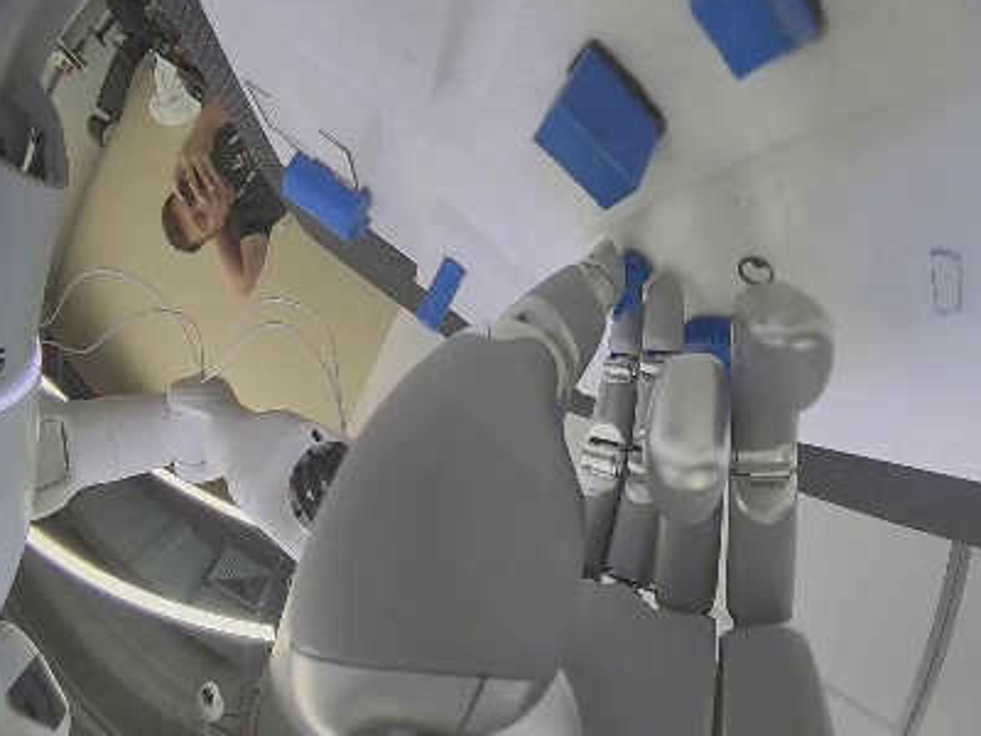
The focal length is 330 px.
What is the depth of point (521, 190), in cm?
11.6
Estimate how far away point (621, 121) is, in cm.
5.6
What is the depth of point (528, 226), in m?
0.136
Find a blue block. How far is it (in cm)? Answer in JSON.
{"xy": [602, 126], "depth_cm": 5.5}
